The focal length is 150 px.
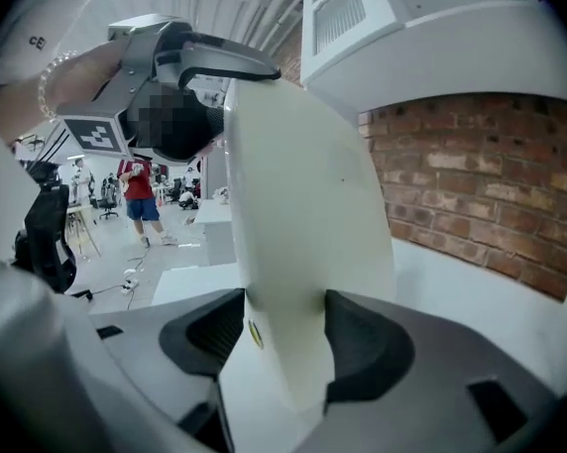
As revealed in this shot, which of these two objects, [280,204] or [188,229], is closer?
[280,204]

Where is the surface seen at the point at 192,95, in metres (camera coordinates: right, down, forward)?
(-0.093, -0.131, 0.106)

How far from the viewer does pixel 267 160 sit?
9.2 centimetres

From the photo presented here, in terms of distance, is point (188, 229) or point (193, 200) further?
point (193, 200)

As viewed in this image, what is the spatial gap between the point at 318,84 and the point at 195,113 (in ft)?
1.266

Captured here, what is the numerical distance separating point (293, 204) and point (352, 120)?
52.8 centimetres

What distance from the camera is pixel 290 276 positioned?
0.290 feet

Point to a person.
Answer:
[142,186]

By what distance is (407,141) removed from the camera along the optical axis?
1.158ft

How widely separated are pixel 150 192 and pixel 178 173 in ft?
8.141

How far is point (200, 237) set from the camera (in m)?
2.459

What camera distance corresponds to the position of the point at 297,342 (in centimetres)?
8.3

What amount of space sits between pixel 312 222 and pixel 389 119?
58.3 cm

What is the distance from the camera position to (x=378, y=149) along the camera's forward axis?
452 mm

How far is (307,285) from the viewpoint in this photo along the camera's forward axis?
9.3 cm

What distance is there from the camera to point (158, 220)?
76.42 inches

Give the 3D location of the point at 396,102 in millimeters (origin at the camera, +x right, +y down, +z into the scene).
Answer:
(344, -371, 304)

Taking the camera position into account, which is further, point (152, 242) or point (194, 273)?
point (152, 242)
